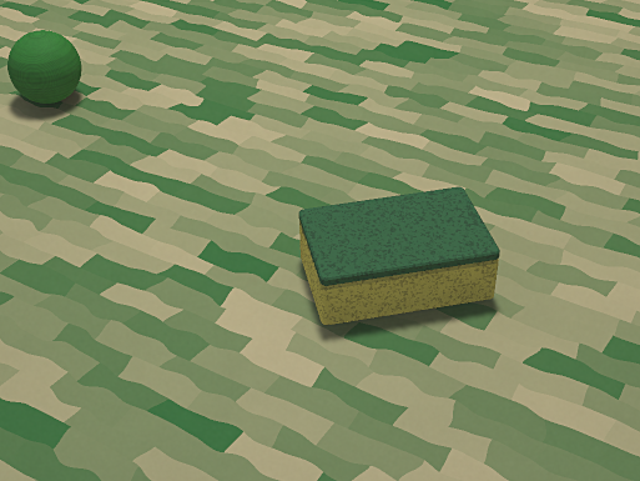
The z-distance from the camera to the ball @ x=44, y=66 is 0.705 m.
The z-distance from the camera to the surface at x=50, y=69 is 0.707 m.
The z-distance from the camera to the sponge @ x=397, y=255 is 0.526 m.
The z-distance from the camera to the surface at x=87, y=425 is 0.479 m.
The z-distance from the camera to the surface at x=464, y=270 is 0.529 m.
